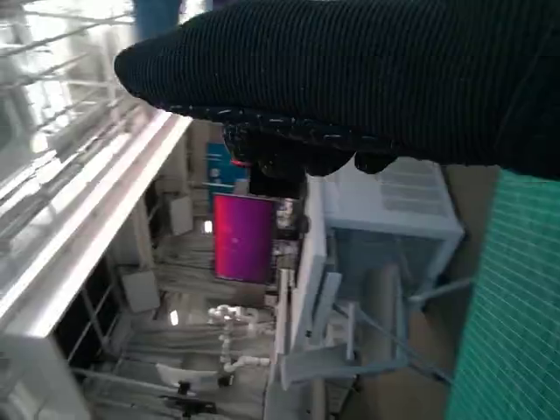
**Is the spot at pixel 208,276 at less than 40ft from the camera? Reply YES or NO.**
YES

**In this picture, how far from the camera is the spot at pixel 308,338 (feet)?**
5.6ft

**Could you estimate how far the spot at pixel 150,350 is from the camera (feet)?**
14.3ft

